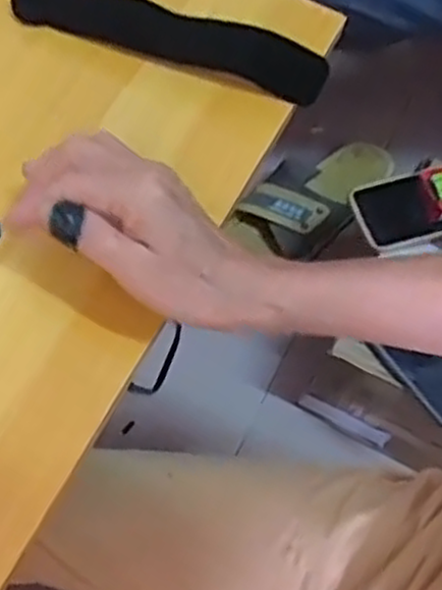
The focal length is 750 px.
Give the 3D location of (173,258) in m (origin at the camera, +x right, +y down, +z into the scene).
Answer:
(-0.023, -0.016, 0.351)

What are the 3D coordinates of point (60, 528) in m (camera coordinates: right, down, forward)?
(-0.111, 0.161, 0.500)

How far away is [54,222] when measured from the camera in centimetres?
35.0

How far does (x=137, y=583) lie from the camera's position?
1.629ft

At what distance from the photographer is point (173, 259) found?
351 mm

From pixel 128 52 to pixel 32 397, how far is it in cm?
22.7

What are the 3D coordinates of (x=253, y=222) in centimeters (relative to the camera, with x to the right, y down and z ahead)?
(3.8, -9.0, 99.1)

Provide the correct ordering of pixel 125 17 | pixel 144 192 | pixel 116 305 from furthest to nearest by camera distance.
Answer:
pixel 125 17, pixel 116 305, pixel 144 192

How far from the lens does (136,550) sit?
0.498 m

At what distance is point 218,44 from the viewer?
47.1cm

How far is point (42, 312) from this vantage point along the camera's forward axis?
39.9cm

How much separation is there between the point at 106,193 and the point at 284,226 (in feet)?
2.103

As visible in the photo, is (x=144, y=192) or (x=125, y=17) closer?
(x=144, y=192)

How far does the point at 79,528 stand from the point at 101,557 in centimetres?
2.5

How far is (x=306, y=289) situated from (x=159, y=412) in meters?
0.556

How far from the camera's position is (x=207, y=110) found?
19.70 inches

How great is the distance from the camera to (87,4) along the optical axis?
47.9 cm

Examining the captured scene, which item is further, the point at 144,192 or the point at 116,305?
the point at 116,305

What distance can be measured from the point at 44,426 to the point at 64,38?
24.8 centimetres

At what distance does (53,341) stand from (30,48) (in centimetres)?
20.6

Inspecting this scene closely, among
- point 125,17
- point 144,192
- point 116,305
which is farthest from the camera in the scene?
point 125,17

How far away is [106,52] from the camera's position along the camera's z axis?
48.7 cm
